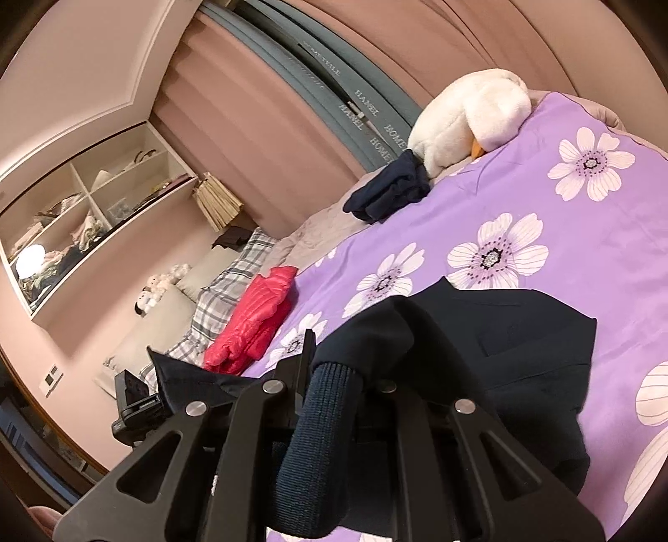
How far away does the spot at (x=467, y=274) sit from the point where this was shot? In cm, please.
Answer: 42.5 centimetres
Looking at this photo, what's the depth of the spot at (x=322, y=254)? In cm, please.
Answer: 102.7 centimetres
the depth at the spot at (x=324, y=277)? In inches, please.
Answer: 37.8 inches
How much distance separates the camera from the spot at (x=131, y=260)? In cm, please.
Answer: 145.4 centimetres
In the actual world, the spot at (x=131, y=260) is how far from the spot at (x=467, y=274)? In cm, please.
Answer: 197.9 centimetres
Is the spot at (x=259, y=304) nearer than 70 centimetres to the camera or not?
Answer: No
